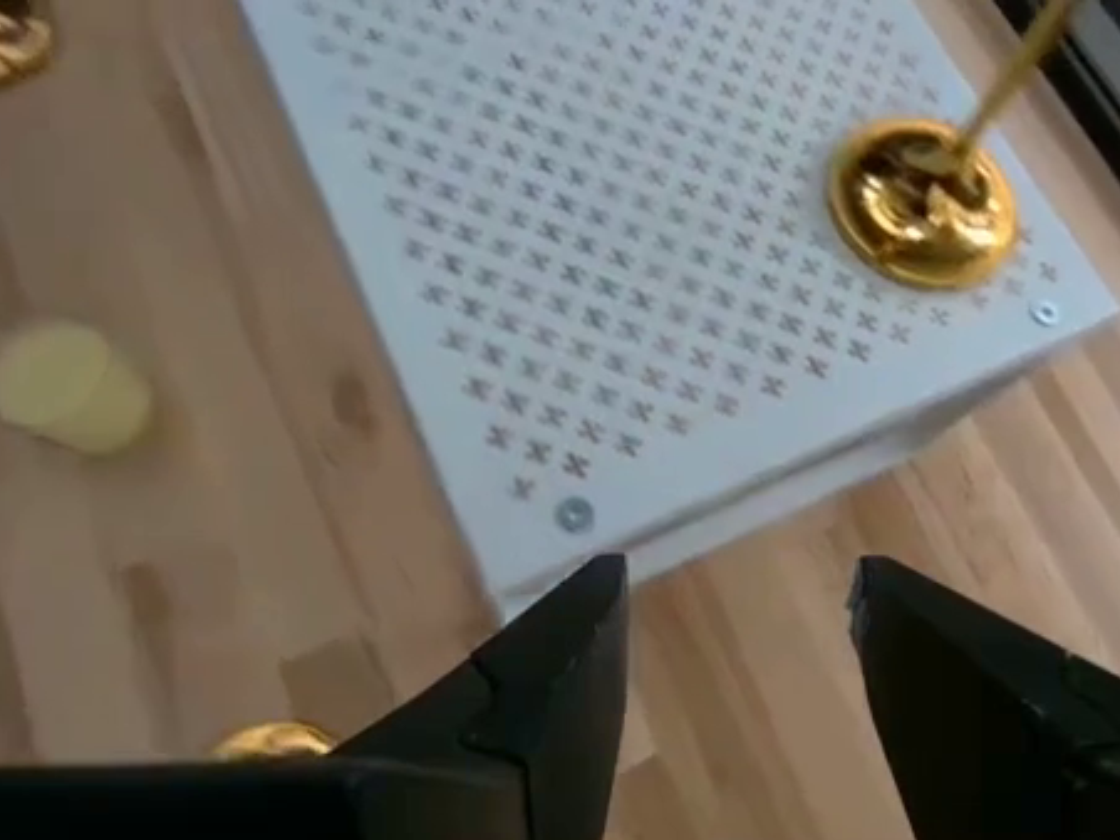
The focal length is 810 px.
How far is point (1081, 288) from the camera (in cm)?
27.4
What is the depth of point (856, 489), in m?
0.41
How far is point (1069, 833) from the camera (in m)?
0.06
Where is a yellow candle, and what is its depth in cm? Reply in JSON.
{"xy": [65, 387], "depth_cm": 31.9}
